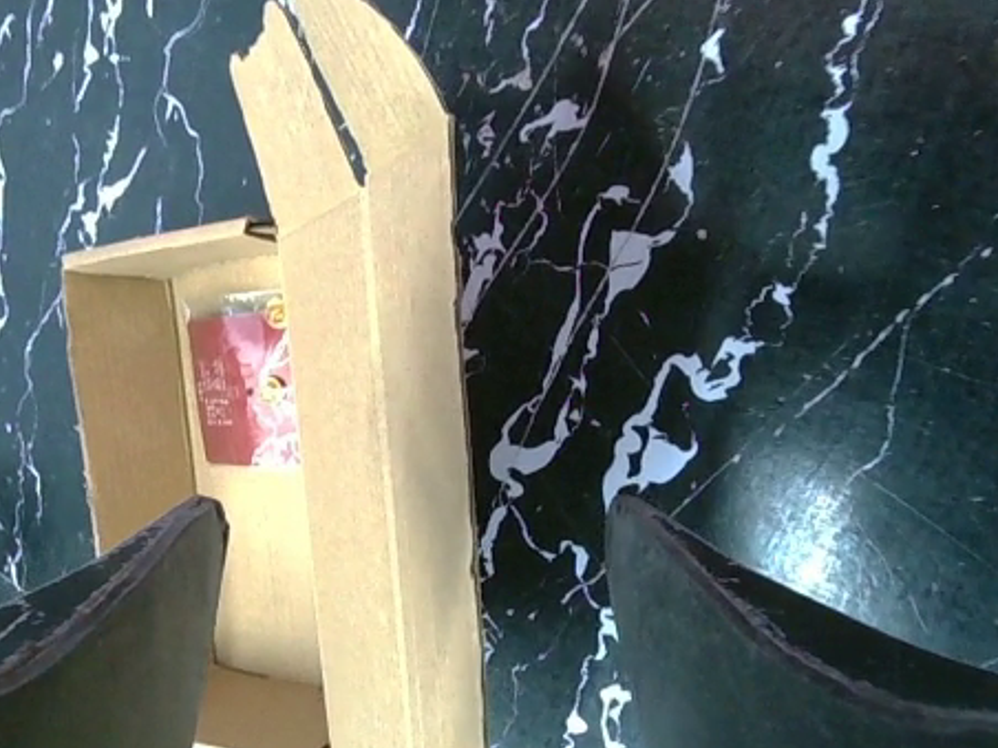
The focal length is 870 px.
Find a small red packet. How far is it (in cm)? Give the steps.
Position in the image: (239, 347)
Edges: (235, 312), (254, 465)
Apparent size = sqrt((254 - 235)^2 + (465 - 312)^2) = 154 px
Actual size: about 6.1 cm
Distance = focal length * actual size / apparent size = 870 * 6.1 / 154 = 34.5 cm
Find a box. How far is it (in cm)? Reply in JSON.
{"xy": [347, 640], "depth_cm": 23.4}
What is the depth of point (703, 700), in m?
0.096
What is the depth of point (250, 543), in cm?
35.2
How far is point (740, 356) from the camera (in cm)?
24.9
